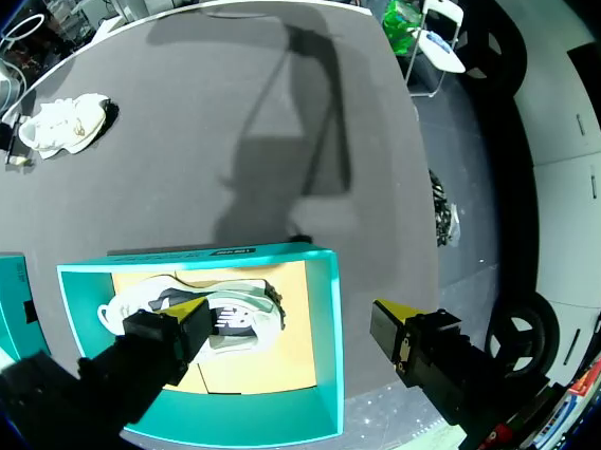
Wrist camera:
What's the distance to the point at 410,67 from the camera position?
A: 109.0 centimeters
B: 26.9 centimeters
C: 54.2 centimeters
A
Tell me the distance between the point at 265,261 and the point at 438,227.
A: 110.4 centimeters
B: 71.1 centimeters
C: 171.3 centimeters
D: 265.8 centimeters
A
Where along the depth axis is the point at 466,315, counting from the camera?
A: 89.1 centimeters
B: 213.8 centimeters
C: 138.0 centimeters
C
